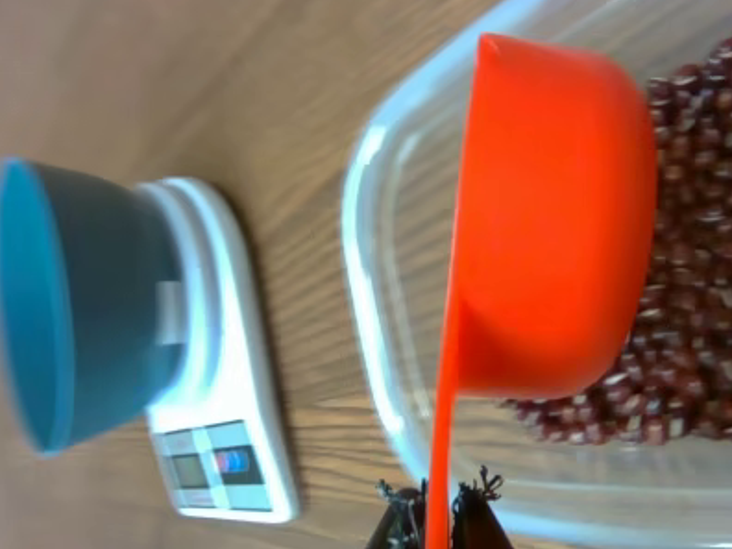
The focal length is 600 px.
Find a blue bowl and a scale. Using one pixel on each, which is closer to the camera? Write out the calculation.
Blue bowl: at (82, 252), depth ≈ 28.6 cm
Scale: at (213, 416), depth ≈ 36.5 cm
Depths: 28.6 < 36.5
Closer to the camera: blue bowl
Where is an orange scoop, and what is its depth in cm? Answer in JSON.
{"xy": [555, 209], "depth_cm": 9.9}
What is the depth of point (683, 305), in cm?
15.5
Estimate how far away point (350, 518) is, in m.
0.313
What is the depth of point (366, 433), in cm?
29.7
